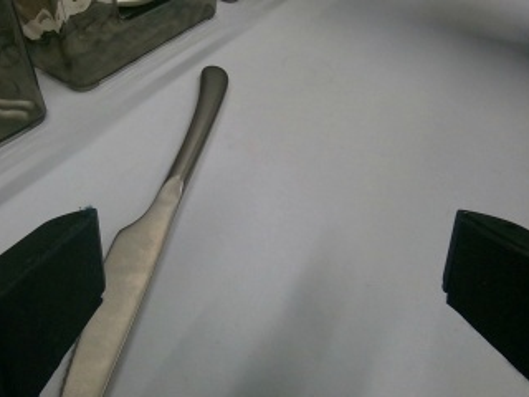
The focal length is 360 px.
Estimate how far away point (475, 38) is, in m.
0.349
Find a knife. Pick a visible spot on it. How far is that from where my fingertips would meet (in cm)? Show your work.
Where the fingertips would meet: pixel (271, 222), depth ≈ 11.4 cm
Knife: pixel (138, 243), depth ≈ 15.5 cm
Ahead = object depth − fingertip depth = 15.5 − 11.4 = 4.1 cm
Right of the fingertips ≈ -5.4 cm
Down from the fingertips ≈ 1.2 cm
Straight-line distance = √(ahead² + right² + down²) = √(4.1² + (-5.4)² + 1.2²) = 6.9 cm
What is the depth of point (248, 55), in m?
0.269
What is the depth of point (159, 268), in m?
0.152
